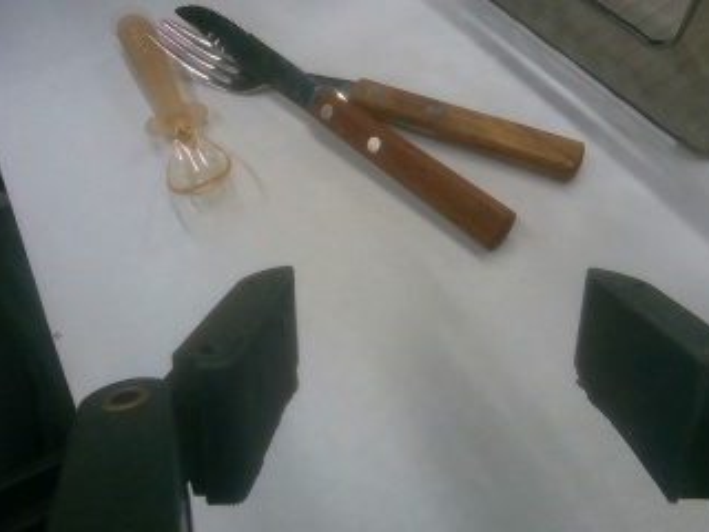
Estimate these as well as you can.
Operator: What's the range from the camera to the wooden-handled knife seen at (402, 167)?
Robot: Somewhere near 18.3 cm.
Operator: So which is further, the spot at pixel (424, 488) or the amber plastic spoon seen at (176, 114)?
Robot: The amber plastic spoon seen at (176, 114), by depth.
Operator: which is nearer, the spot at pixel (207, 466) or the spot at pixel (612, 149)
Robot: The spot at pixel (207, 466), I think.
